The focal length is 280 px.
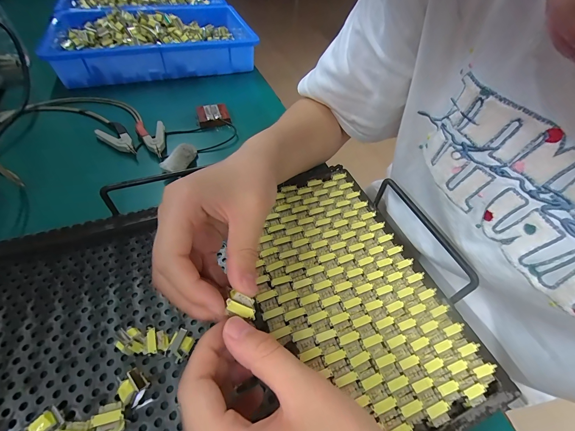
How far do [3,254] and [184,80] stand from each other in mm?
424

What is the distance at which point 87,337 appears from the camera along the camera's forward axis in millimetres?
229

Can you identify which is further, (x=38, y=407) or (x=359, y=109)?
(x=359, y=109)

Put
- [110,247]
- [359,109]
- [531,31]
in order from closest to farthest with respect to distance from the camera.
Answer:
[531,31] → [110,247] → [359,109]

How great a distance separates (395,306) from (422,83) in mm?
201

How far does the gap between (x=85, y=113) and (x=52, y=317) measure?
0.354 meters

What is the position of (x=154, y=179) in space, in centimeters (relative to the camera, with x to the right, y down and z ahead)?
(-13.2, -3.6, 27.7)

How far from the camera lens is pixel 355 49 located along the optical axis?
27.6 centimetres

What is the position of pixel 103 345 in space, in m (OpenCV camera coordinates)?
(-0.150, 0.106, 0.226)

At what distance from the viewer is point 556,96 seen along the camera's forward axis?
181mm

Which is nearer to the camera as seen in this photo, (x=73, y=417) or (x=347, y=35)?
(x=73, y=417)

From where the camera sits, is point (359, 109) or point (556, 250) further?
point (359, 109)

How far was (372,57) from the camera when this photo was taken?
26.4 centimetres

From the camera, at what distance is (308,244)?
28.4cm

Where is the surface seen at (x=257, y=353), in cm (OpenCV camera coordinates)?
(-1.6, 7.2, 14.4)

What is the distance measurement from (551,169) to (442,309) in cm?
13.6

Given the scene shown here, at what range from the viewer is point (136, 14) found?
600 mm

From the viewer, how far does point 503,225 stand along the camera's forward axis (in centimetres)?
23.0

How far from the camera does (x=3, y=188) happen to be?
33.5 cm

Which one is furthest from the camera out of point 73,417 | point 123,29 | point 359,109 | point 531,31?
point 123,29

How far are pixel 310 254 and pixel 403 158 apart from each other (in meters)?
0.157

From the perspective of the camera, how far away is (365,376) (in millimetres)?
209

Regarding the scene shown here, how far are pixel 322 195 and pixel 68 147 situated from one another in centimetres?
36.7
